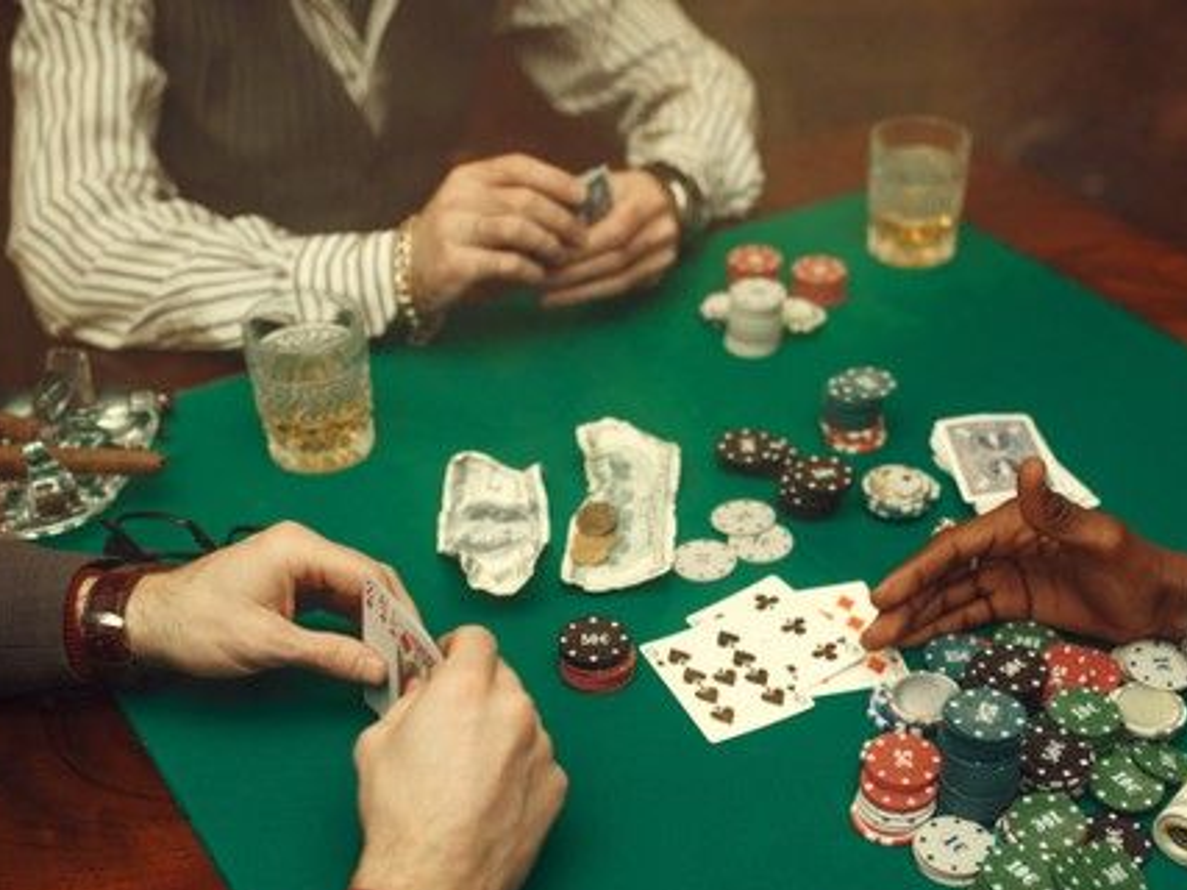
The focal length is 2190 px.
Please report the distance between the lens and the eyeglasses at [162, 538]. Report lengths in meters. 1.188 m.
